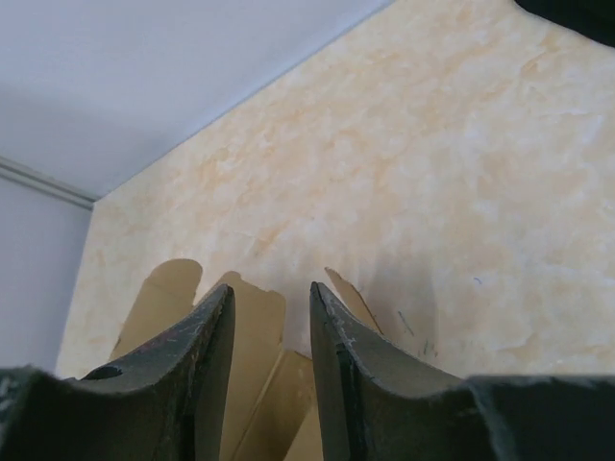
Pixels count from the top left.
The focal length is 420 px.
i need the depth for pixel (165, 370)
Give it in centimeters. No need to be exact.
About 7 centimeters.
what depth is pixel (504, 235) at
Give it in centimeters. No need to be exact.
32 centimeters or so.
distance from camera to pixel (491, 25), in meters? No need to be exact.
Looks like 0.39 meters.
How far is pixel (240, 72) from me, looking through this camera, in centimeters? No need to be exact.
Approximately 61 centimeters.
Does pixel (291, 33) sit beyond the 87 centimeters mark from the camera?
No.
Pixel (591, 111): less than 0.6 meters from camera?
Yes.
